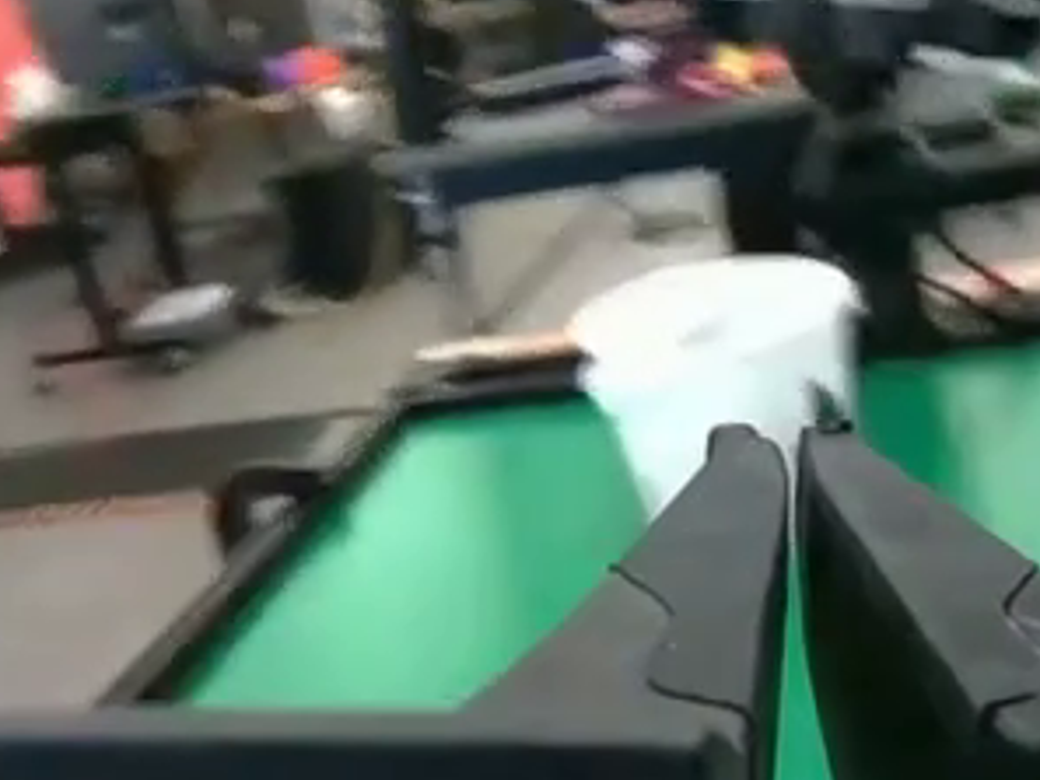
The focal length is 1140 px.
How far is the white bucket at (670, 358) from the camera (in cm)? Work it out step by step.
Real span ≈ 13.4 cm
Edge pixels: (604, 410), (854, 318)
Apparent span = √((854 − 604)² + (410 − 318)²) = 266 px
Depth = focal length × real span / apparent span = 1140 × 13.4 / 266 = 57.4 cm
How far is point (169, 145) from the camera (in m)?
4.728
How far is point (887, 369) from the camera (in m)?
0.766
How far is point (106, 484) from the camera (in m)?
3.203
